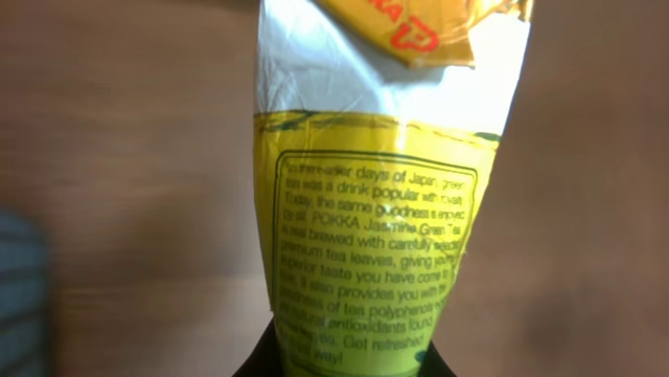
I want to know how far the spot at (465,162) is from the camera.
Roughly 6.5 centimetres from the viewpoint.
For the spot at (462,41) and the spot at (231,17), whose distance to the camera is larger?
Probably the spot at (231,17).
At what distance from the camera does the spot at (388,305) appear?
Around 5.9 centimetres.
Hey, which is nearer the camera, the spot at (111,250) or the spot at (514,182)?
the spot at (111,250)
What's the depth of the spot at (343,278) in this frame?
The depth is 5.9 centimetres.
